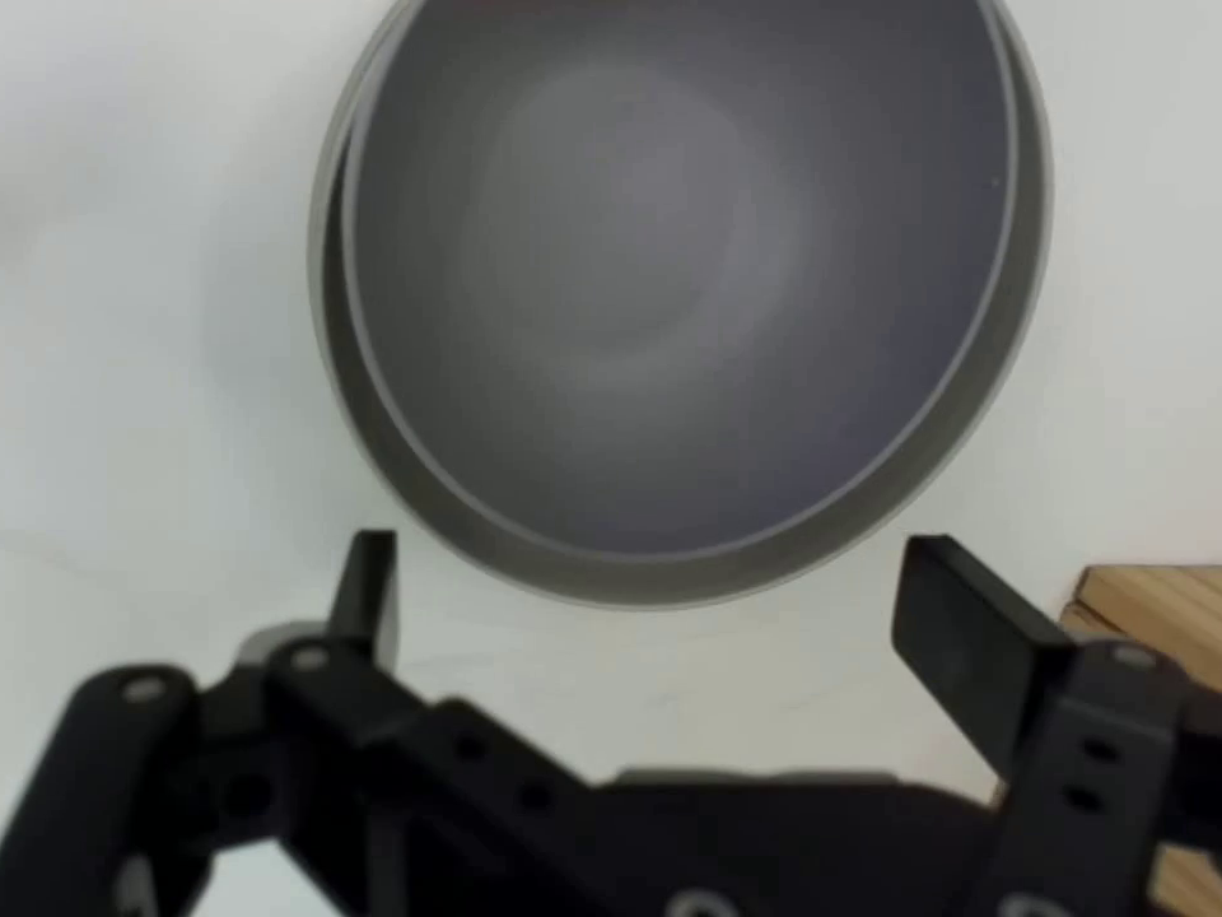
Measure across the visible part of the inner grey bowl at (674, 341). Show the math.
Actual size: about 22.4 cm
Edge pixels: (316, 301), (1028, 304)
Size in pixels = sqrt((1028 - 316)^2 + (304 - 301)^2) = 712 px
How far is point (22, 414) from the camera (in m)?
0.318
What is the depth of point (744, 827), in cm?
8.9
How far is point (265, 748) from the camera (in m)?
0.113
